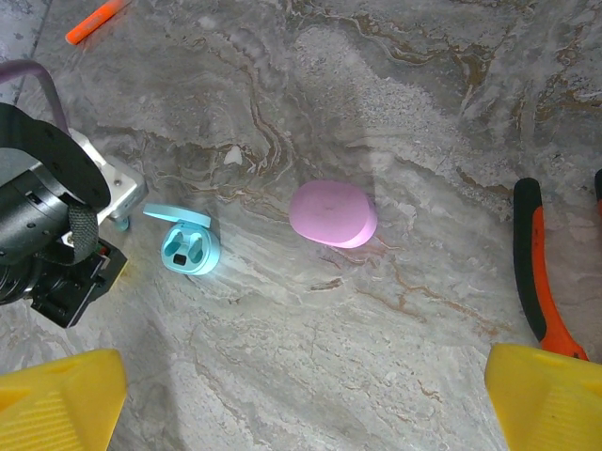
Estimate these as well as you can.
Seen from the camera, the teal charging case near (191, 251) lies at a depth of 0.304 metres.
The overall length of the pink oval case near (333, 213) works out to 0.059 metres.
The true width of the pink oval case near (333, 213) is 0.041 metres.
